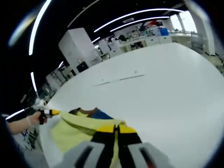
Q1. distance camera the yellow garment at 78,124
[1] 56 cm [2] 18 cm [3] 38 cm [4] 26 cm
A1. [2]

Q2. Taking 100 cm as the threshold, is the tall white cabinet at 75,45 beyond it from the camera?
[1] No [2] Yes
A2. [2]

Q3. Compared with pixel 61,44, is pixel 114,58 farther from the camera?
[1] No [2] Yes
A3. [1]

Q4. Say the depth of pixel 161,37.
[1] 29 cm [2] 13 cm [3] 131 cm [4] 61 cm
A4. [3]

